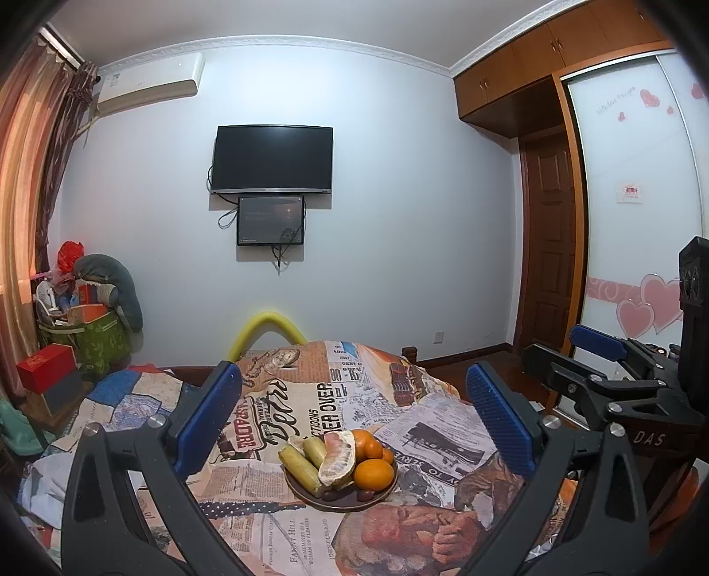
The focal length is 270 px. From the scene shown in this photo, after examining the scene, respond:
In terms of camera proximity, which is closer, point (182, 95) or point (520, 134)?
point (182, 95)

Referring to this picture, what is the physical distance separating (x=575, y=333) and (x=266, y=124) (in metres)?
1.743

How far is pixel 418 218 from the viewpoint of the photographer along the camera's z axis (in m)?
1.851

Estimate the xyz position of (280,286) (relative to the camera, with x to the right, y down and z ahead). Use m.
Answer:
(-0.464, 0.002, 1.637)

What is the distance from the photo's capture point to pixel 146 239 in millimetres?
1320

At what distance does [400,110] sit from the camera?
1.690m

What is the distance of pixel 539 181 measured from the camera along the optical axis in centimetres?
181.3

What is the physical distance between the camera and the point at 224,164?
135.1cm

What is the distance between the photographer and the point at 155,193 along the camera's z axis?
51.13 inches

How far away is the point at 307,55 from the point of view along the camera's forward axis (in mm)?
1420

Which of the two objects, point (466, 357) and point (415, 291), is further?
point (466, 357)

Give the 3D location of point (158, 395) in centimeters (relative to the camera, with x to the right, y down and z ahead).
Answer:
(-74.7, 41.9, 77.3)

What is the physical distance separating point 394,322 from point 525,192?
5.424 ft

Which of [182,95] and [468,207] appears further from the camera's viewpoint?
[468,207]

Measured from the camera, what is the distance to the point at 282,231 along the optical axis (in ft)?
4.972

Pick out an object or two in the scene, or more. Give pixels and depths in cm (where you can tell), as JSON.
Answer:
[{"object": "wardrobe", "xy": [643, 222]}, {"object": "cloth-covered table", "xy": [284, 523]}, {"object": "yellow foam arch", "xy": [267, 317], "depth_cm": 160.1}, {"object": "red box", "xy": [44, 368]}, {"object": "dark round plate", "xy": [350, 503], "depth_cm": 31.8}]

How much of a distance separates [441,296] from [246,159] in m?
1.653

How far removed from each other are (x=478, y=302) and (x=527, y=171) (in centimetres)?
128.4
